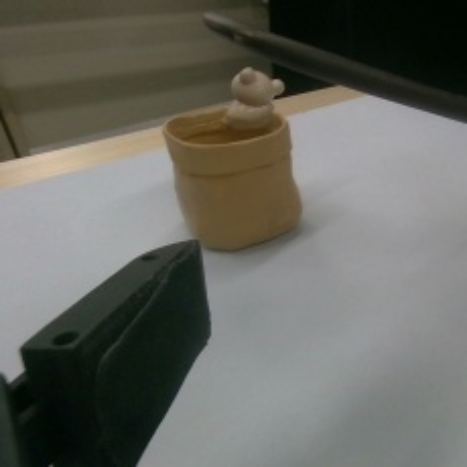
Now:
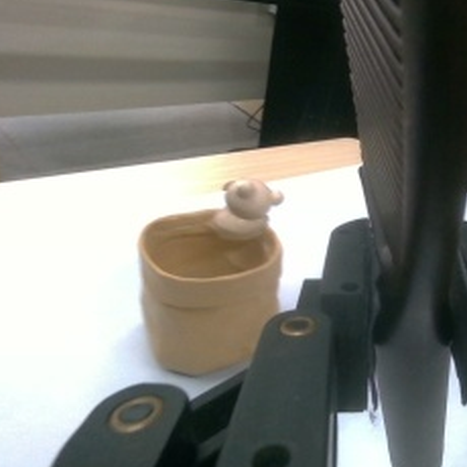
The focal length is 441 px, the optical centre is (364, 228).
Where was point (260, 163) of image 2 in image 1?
hidden
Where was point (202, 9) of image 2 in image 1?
[199, 11]
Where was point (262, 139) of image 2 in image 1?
hidden
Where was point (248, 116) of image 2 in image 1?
hidden
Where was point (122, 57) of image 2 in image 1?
[135, 71]
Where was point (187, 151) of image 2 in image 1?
hidden
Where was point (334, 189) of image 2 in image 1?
[340, 117]
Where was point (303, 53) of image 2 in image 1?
[301, 32]
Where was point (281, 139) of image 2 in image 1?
hidden
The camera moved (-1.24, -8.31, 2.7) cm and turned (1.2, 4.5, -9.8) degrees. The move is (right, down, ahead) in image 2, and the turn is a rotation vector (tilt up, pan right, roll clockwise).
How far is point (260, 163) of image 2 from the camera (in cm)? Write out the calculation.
Same point in image 1: hidden, so can't triangulate
Depth by eye ≈ 53.3 cm
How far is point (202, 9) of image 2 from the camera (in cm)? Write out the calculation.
Same point in image 1: (199, 11)
Lens distortion: small
Corrected for the turn = (199, 11) rotated by (-1.2, -4.5, 9.8) degrees = (200, -12)
Shift in y = -12 − 9 = -21 px
Pixels from centre = -12 − 228 = -240 px
Depth = (focal length × move down − pixels from centre × move ahead) / shift = (441 × (-8.31) − (-240) × 2.7) / (-21) = (-3664.71 − (-648)) / (-21) = -3016.71 / (-21) = 143.7 cm
